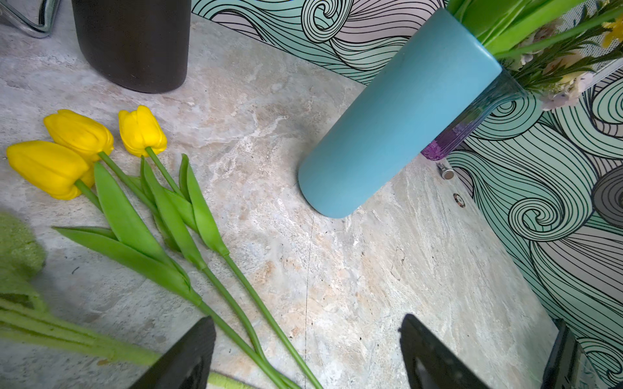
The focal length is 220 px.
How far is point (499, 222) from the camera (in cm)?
65.6
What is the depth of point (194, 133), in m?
0.268
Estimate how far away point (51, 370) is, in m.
0.133
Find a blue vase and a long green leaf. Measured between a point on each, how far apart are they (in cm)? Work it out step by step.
Blue vase: at (442, 68), depth ≈ 17.0 cm
Long green leaf: at (152, 269), depth ≈ 16.9 cm
Offset in the image plane ≈ 26.9 cm
Depth offset = 17.0 - 16.9 = 0.1 cm
Total distance = √(offset in the image plane² + depth offset²) = √(26.9² + 0.1²) = 26.9 cm
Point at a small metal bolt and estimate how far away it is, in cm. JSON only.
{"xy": [446, 172], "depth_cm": 60.0}
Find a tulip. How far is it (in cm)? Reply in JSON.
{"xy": [74, 130], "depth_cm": 17.5}
